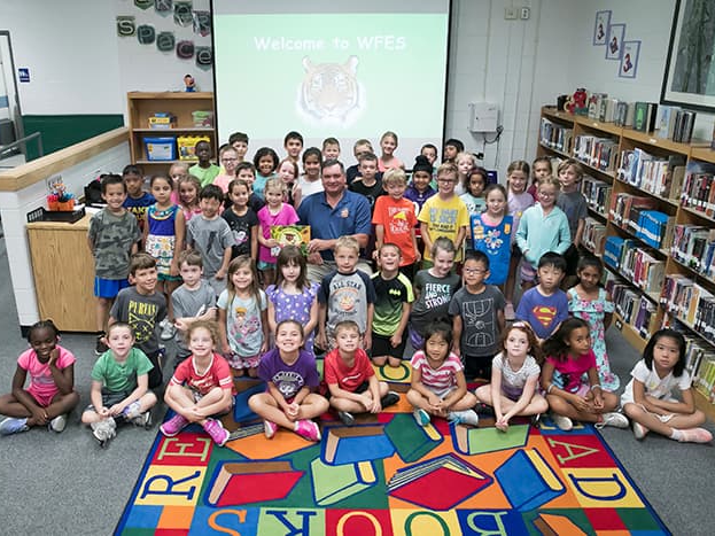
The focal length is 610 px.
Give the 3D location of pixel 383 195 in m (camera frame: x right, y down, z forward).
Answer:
(0.20, -0.56, 4.74)

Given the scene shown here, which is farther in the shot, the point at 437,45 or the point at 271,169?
the point at 437,45

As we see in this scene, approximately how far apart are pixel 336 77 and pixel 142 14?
243cm

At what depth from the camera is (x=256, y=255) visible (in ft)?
14.5

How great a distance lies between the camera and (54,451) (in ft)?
10.8

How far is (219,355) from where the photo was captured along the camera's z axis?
388 cm

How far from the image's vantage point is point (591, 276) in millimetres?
3953

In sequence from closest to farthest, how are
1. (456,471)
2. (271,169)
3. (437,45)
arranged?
(456,471), (271,169), (437,45)

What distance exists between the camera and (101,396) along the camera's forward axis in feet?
11.6

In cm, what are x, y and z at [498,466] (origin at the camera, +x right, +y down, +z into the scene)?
(74, 105, 322)

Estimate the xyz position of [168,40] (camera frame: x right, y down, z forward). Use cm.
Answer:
(-226, -271, 727)

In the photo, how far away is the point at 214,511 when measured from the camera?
2860 millimetres

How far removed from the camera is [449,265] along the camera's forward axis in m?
3.97

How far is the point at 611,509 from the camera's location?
295 cm

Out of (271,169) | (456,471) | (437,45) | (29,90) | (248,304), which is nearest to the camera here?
(456,471)

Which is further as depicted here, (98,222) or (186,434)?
(98,222)

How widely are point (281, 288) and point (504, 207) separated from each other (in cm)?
176

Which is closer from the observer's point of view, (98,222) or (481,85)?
(98,222)

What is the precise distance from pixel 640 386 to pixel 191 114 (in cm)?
607

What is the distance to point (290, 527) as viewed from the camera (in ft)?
9.05

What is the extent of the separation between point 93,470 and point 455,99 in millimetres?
5826

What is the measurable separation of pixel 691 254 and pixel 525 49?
409 cm

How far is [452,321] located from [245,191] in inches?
67.1
